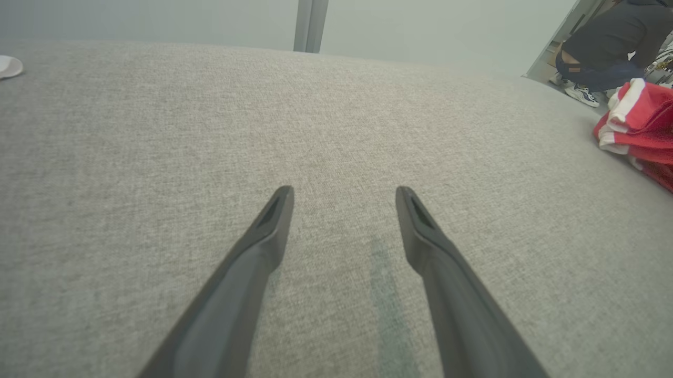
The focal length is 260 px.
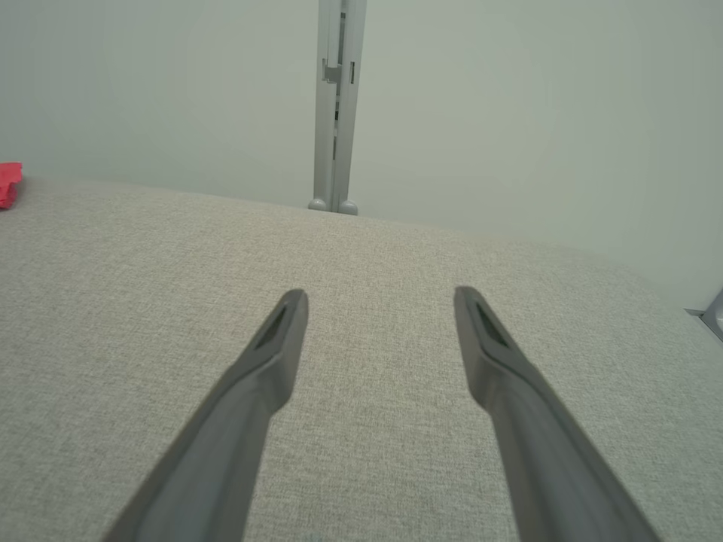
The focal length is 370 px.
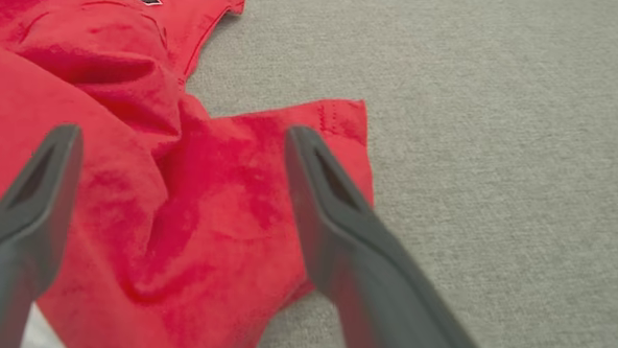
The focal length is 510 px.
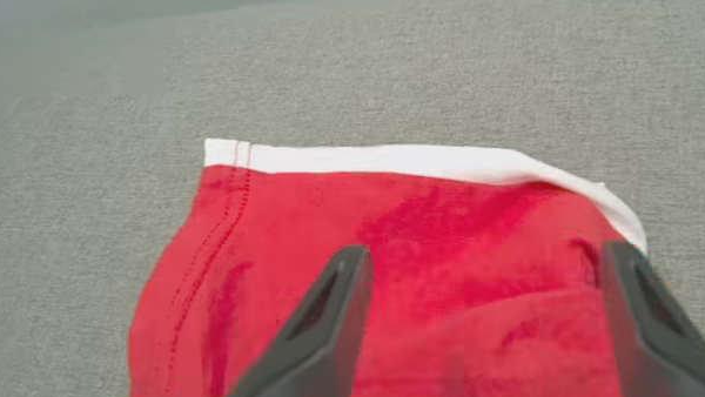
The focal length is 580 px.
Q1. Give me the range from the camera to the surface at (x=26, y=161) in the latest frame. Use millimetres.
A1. 374

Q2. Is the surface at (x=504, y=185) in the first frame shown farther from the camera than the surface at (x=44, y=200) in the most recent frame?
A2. No.

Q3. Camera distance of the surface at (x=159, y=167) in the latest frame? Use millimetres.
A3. 325

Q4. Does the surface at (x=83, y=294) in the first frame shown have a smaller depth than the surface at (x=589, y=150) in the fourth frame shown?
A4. Yes.

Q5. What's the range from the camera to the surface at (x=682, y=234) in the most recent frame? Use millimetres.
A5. 195

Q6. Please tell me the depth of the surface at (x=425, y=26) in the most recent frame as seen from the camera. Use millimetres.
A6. 327

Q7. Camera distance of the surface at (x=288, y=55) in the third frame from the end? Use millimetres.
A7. 647

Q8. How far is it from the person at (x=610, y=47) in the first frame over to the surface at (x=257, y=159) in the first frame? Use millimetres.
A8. 2618

